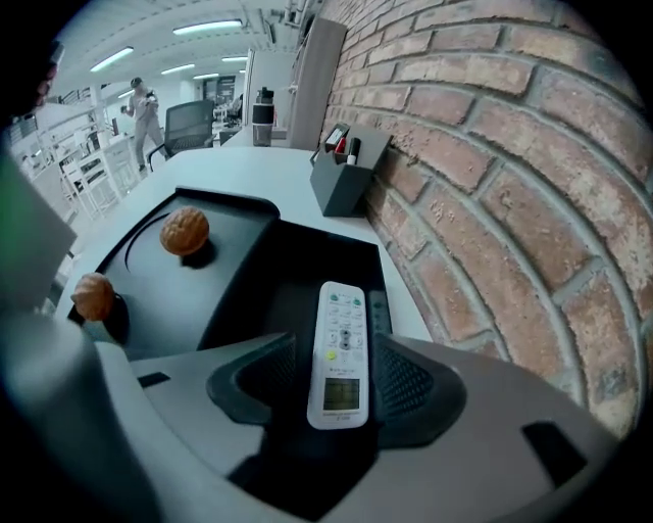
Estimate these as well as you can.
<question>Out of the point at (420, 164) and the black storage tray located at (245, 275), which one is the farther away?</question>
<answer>point at (420, 164)</answer>
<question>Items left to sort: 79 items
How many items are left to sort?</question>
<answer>79 items</answer>
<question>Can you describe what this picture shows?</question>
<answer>A gripper holds a white remote control over a dark tray on a white table beside a brick wall, with two round brown objects nearby and a person in the room behind.</answer>
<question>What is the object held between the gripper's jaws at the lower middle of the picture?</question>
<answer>A white remote control</answer>
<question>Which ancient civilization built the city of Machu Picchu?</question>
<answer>The Inca civilization built Machu Picchu.</answer>
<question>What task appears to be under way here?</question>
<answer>The gripper seems to be picking up or putting down a remote control at a dark tray.</answer>
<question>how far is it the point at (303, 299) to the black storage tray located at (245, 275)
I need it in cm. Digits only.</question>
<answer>7.8</answer>
